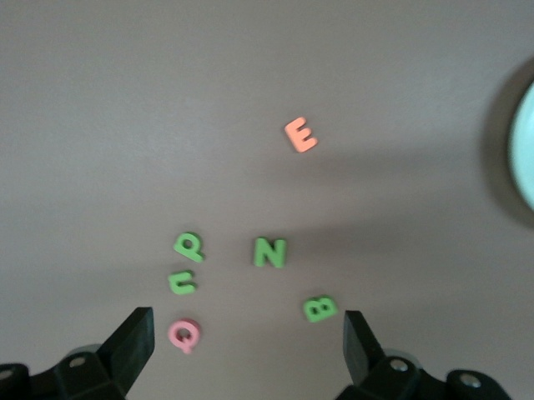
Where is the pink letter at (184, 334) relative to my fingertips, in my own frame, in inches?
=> 3.4 inches to the left, 4.0 inches down and 7.5 inches forward in the hand's frame.
